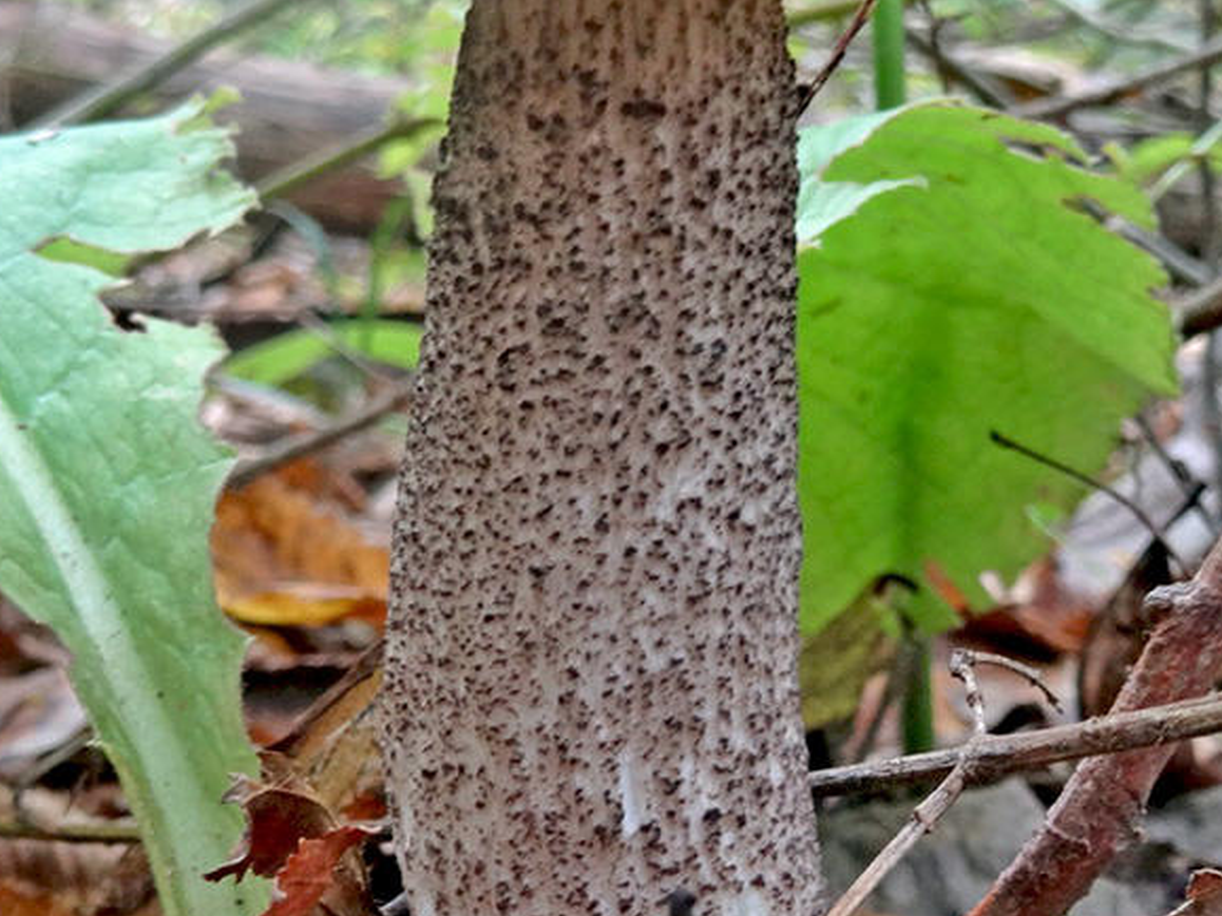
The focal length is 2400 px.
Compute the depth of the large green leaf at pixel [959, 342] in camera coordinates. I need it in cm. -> The large green leaf at pixel [959, 342] appears at a camera distance of 30.8 cm.
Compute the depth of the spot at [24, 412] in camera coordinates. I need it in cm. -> The spot at [24, 412] appears at a camera distance of 28.4 cm.
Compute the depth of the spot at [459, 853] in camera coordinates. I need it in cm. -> The spot at [459, 853] appears at a camera distance of 24.0 cm.
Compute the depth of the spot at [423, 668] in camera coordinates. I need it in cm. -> The spot at [423, 668] appears at a camera distance of 24.2 cm.
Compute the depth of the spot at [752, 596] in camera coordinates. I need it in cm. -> The spot at [752, 596] appears at a camera distance of 24.1 cm.
